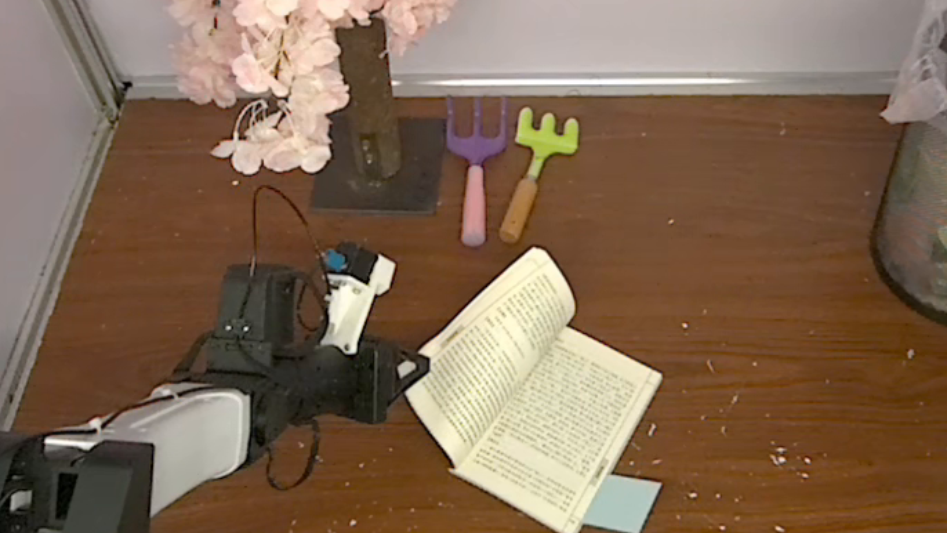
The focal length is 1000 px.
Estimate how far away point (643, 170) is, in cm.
116.1
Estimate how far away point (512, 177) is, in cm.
113.7
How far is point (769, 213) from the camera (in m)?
1.110
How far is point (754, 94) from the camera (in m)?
1.239
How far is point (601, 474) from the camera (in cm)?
90.7
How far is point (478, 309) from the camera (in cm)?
94.4
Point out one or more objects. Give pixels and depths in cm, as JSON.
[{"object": "dark blue book", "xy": [529, 413], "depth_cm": 94.9}, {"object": "blue sticky note", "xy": [630, 503], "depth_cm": 88.8}, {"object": "dark square tree base", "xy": [414, 185], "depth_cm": 114.6}, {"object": "purple garden fork toy", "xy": [475, 149], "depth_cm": 117.6}, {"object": "green garden rake toy", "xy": [541, 140], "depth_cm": 118.2}]
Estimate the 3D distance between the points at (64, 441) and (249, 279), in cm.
24.8
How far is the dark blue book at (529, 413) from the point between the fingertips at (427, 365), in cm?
10.9
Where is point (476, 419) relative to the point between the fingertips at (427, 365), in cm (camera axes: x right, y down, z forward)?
4.7, 4.5, -2.2
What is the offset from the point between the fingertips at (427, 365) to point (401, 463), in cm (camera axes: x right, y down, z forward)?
-2.5, 9.2, 0.2
